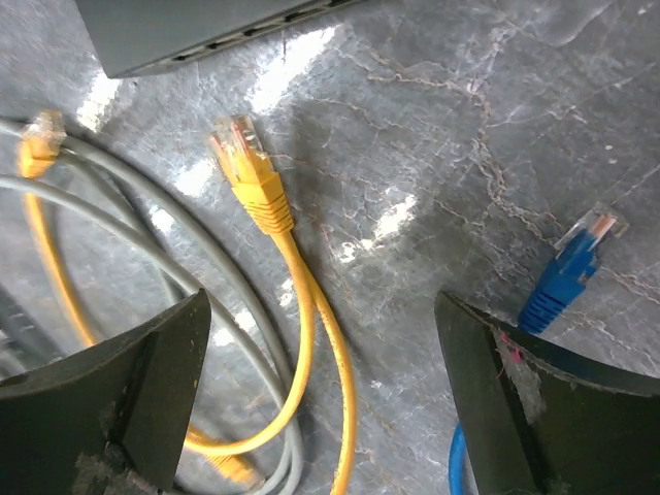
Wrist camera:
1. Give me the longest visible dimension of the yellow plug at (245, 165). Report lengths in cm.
About 5.0 cm.
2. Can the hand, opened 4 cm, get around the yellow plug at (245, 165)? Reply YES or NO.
YES.
